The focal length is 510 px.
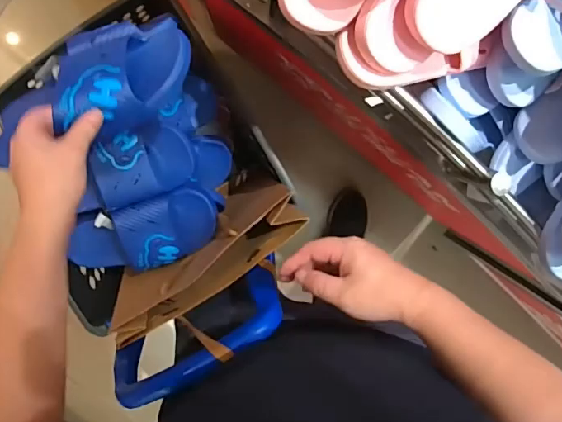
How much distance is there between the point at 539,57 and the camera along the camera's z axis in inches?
16.16

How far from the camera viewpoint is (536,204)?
0.65 metres

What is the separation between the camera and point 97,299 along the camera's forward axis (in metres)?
0.80

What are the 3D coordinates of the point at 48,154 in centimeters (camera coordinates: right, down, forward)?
(-20.7, -5.1, 42.0)

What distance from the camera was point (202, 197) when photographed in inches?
27.58

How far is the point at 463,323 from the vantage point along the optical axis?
16.70 inches

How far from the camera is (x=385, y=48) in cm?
44.7

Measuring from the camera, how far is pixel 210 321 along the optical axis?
0.62 m

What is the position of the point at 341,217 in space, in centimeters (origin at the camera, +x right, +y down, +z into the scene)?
(16.4, 1.7, 137.1)

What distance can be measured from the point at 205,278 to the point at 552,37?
1.614 feet

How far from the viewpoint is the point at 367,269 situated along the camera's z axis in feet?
1.52

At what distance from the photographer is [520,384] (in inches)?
14.96

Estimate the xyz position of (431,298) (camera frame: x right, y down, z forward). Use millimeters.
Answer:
(136, 78, 441)

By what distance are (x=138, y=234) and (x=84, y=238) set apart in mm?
113
